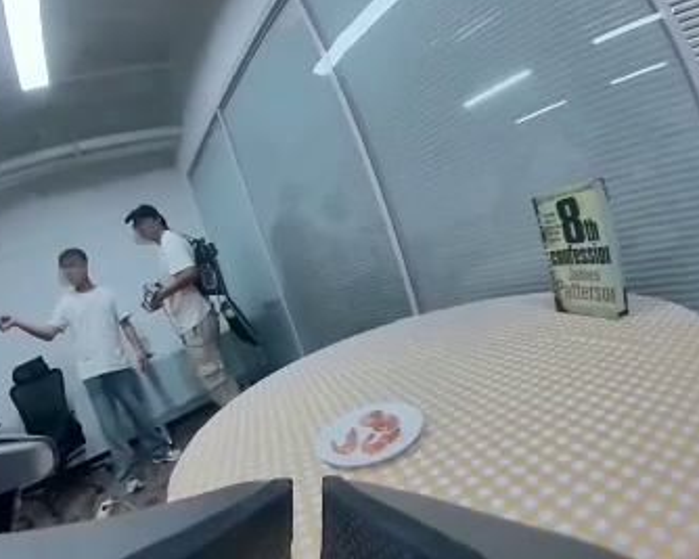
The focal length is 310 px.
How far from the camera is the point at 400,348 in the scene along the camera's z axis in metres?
0.760

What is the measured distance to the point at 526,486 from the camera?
23.5cm

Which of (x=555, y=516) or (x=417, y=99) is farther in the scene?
(x=417, y=99)

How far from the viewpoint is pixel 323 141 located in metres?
1.488

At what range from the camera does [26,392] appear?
1.652 m

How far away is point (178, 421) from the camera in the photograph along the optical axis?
97.87 inches

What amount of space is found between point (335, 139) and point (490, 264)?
2.879 feet

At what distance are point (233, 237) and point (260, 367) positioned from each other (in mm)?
1178

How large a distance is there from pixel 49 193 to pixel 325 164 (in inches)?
112.50

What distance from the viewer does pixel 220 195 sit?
2492 mm

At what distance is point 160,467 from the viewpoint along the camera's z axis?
1778mm

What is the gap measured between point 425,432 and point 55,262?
11.019ft

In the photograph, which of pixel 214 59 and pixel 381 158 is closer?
pixel 381 158

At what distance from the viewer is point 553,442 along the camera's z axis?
0.279m

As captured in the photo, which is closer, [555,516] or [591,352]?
[555,516]

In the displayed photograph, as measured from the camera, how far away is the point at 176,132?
2700 millimetres

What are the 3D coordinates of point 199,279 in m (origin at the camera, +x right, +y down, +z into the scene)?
(-0.992, -0.017, 1.965)

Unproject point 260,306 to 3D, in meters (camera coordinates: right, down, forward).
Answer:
(-0.728, 0.216, 2.514)

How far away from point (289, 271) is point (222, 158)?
1112 mm

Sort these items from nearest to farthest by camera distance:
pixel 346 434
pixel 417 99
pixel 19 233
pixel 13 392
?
pixel 346 434 < pixel 417 99 < pixel 13 392 < pixel 19 233

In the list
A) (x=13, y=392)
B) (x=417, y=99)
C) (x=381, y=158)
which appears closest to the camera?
(x=417, y=99)

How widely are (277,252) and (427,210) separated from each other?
1.175m

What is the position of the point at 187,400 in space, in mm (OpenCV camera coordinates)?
(-1358, 1008, 2307)
